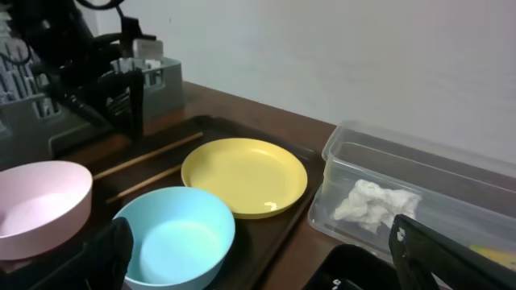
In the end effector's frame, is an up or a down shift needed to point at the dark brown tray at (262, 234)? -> down
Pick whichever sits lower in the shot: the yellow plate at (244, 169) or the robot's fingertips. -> the robot's fingertips
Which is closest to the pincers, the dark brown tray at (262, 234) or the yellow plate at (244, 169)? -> the dark brown tray
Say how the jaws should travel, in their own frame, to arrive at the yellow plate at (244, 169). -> 0.019 meters to the left, 0.139 meters down and 0.290 meters forward
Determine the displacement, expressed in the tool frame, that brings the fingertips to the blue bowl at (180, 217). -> 0.089 meters to the left, 0.135 meters down and 0.170 meters forward
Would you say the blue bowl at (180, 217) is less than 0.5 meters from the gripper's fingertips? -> yep
